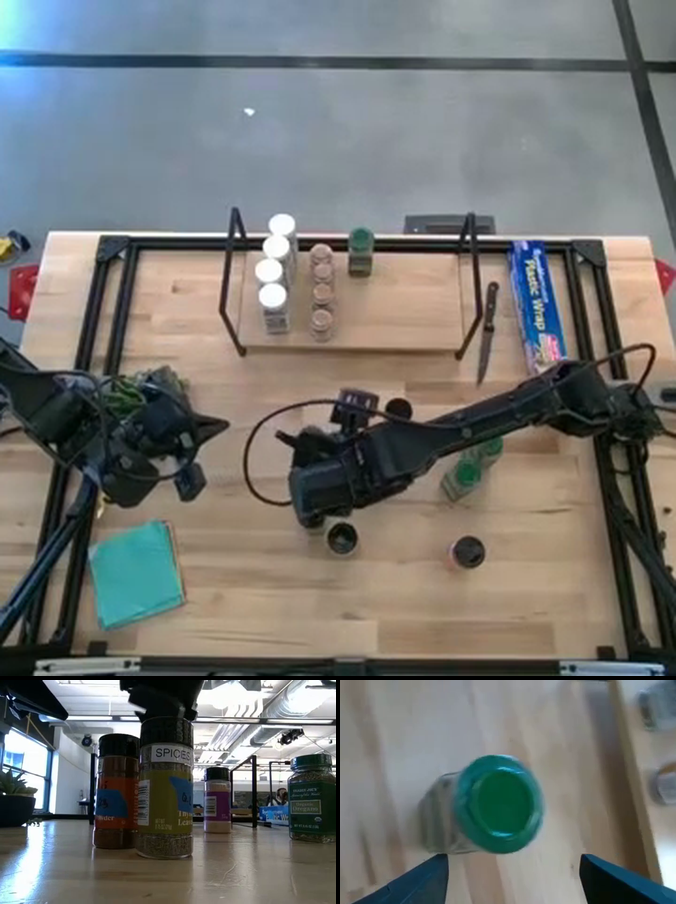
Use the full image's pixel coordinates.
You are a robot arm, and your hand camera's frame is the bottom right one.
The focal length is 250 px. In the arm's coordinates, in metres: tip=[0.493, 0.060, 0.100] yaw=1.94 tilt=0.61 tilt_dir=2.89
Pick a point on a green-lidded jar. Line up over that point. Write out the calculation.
Green-lidded jar: pixel (491, 808)
Spot straight below the gripper: (453, 857)
Error right in the image ≈ -0.010 m (measured in the arm's xy plane; from this camera angle, the point appears right of the landing spot)
Error up in the image ≈ 0.023 m
Image right, in the arm's axes = (cos(yaw), sin(yaw)) = (cos(1.94), sin(1.94)) = (-0.361, 0.933)
Image up, in the arm's axes = (-sin(yaw), cos(yaw)) = (-0.933, -0.361)
Move = error right · image right + error up · image up = -0.010 · (-0.361, 0.933) + 0.023 · (-0.933, -0.361) = (-0.018, -0.018) m
Target = tip + move = (0.493, 0.060) + (-0.018, -0.018) = (0.475, 0.042) m
Length of the move = √((-0.018)² + (-0.018)²) = 0.025 m
Lined up already (within 0.02 m)? 0.025 ≥ 0.02, so no
